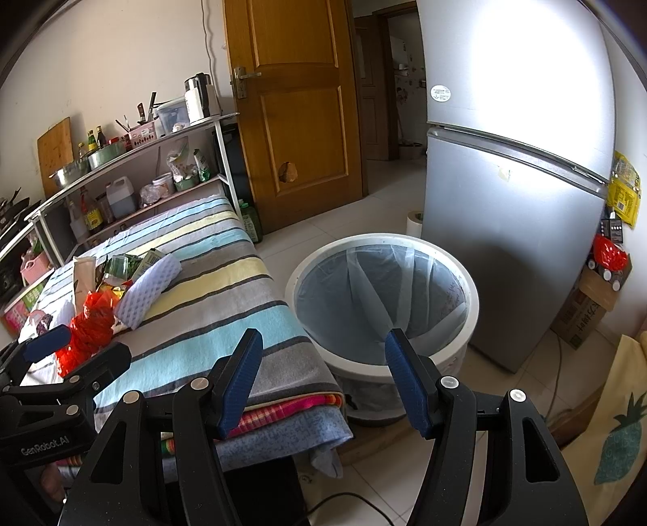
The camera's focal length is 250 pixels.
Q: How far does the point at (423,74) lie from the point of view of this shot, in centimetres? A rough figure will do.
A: 241 cm
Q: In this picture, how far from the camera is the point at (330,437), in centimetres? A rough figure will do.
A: 15 cm
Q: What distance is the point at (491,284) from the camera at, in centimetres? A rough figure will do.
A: 53 cm
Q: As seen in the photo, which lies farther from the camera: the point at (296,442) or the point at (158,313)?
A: the point at (158,313)
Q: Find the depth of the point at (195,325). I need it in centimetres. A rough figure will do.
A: 22 cm
